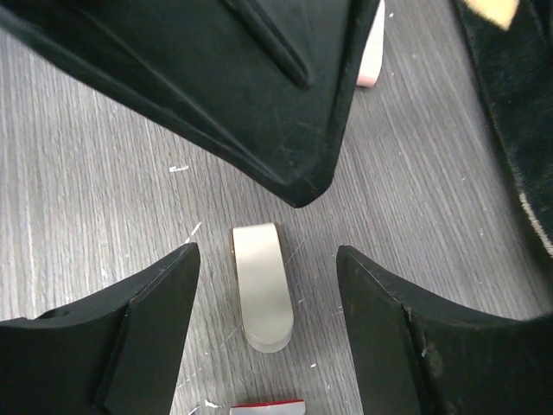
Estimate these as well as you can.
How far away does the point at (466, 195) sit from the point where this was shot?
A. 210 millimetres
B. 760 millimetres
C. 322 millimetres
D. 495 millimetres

A

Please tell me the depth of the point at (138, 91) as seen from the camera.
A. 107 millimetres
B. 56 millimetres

B

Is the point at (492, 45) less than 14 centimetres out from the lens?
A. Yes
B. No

B

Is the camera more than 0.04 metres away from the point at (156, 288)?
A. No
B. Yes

B

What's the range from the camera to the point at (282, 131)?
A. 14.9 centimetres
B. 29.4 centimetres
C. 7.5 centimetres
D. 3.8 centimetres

C

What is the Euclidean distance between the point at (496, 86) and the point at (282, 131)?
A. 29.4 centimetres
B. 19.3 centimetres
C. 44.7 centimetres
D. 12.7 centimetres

B

